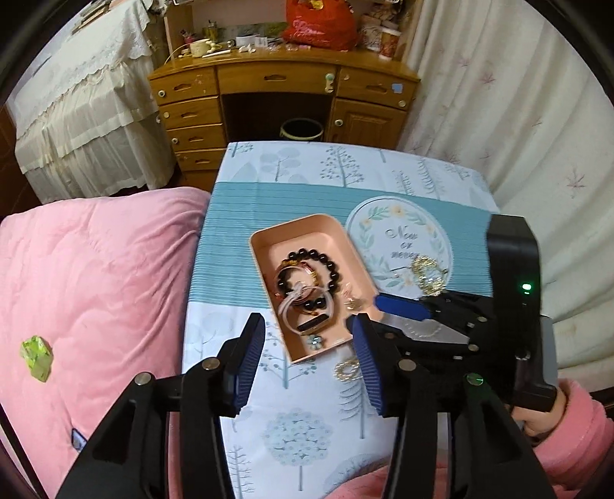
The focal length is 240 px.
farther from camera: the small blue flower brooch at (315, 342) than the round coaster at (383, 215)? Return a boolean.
False
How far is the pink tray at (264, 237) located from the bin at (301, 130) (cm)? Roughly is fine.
About 118 cm
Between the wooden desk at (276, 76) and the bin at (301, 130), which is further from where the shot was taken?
The bin
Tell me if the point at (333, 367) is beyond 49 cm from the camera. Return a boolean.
False
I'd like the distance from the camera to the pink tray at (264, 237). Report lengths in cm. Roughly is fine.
About 33 cm
